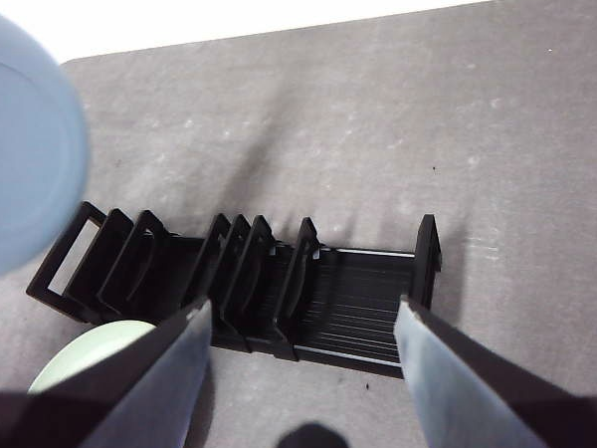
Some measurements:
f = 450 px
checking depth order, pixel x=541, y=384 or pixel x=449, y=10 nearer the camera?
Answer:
pixel x=541, y=384
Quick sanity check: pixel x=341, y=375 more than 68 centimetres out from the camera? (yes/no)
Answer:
no
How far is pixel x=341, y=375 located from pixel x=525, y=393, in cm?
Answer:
35
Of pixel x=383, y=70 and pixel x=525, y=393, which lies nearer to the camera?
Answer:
pixel x=525, y=393
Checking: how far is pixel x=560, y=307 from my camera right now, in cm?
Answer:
37
